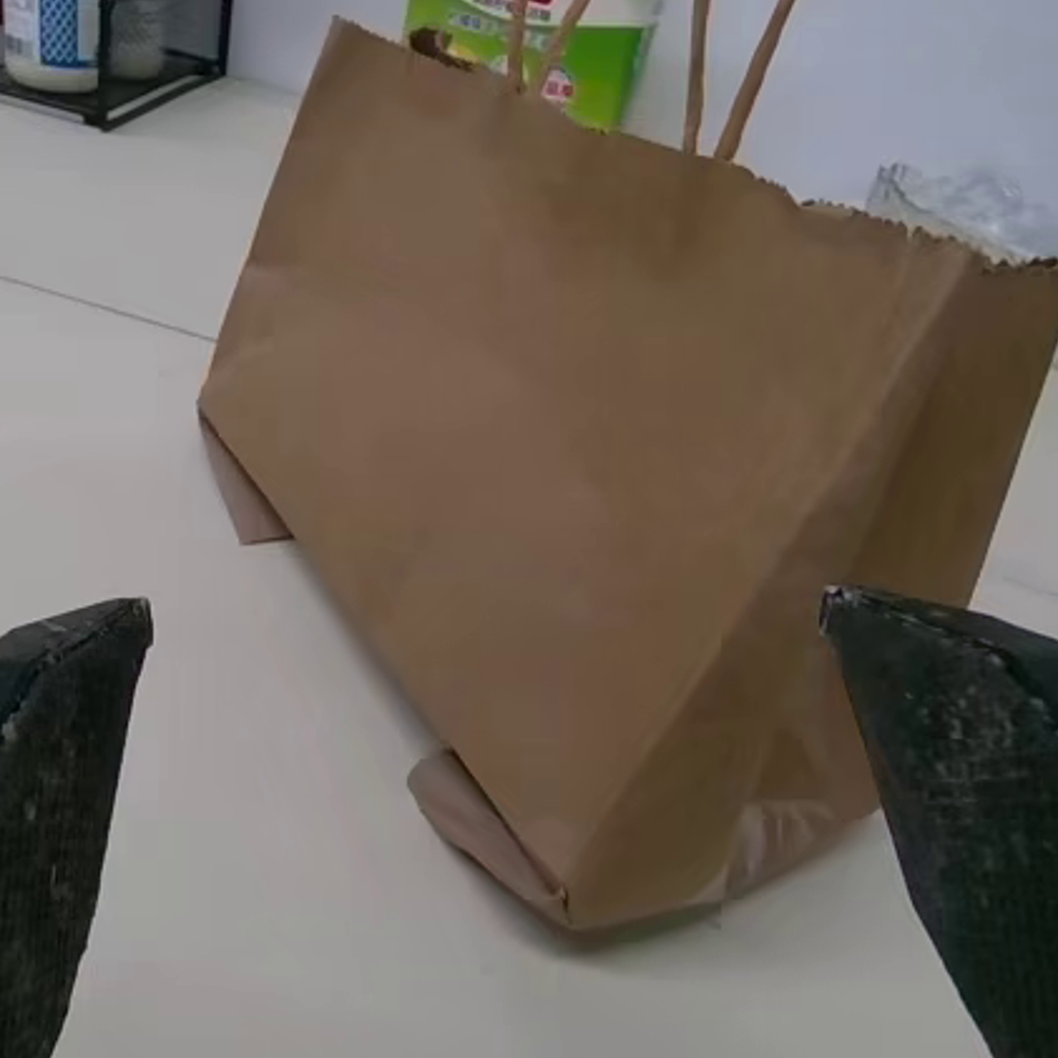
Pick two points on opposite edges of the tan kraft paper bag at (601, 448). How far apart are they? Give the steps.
Actual size ≈ 14.1 cm
Endpoints: (465, 851), (700, 158)
Size in pixels = √((700 − 465)² + (851 − 158)²) = 732 px
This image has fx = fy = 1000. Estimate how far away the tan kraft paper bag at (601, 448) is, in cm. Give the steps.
Depth = focal length × actual size ÷ size in pixels = 1000 × 14.1 ÷ 732 = 19.3 cm
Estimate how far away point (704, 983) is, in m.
0.184
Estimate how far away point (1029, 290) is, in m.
0.148
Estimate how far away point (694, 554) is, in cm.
17.1
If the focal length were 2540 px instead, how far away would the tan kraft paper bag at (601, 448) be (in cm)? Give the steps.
Depth = focal length × actual size ÷ size in pixels = 2540 × 14.1 ÷ 732 = 48.9 cm
